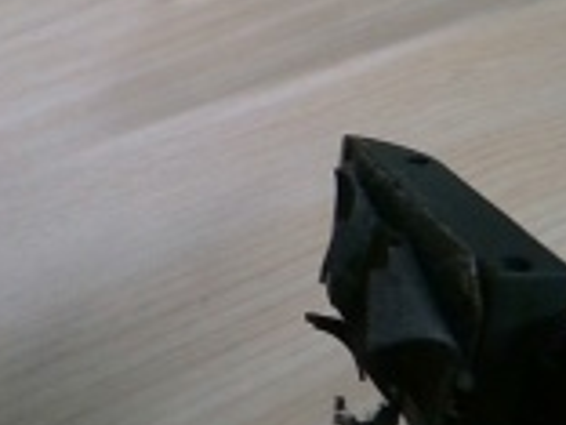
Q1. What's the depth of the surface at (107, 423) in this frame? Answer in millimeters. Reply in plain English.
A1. About 128 mm from the camera.

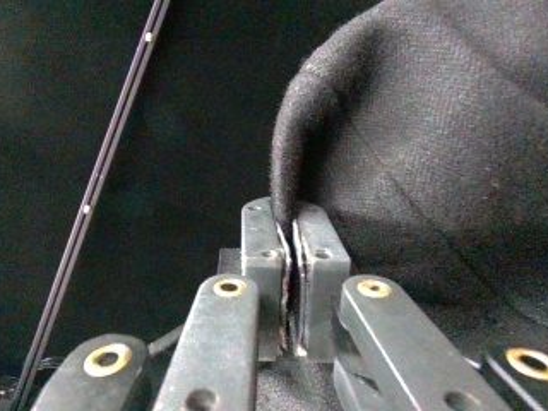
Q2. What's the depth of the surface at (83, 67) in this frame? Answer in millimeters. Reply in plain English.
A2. About 966 mm from the camera.

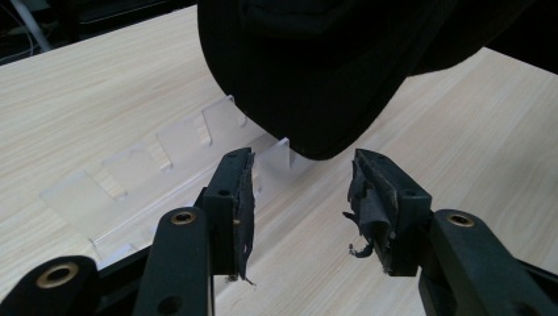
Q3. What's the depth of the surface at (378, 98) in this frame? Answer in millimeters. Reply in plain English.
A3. About 151 mm from the camera.

